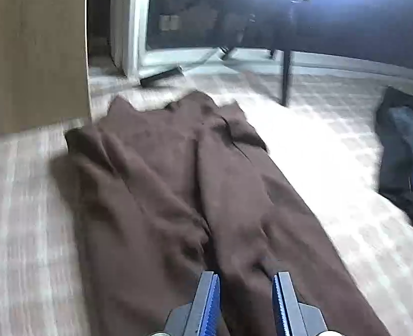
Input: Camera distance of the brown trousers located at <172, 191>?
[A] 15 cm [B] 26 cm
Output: B
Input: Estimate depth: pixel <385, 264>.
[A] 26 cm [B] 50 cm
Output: A
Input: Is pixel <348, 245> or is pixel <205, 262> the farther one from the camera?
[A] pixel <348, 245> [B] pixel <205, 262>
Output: A
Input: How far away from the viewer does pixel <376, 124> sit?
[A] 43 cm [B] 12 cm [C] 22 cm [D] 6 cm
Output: A
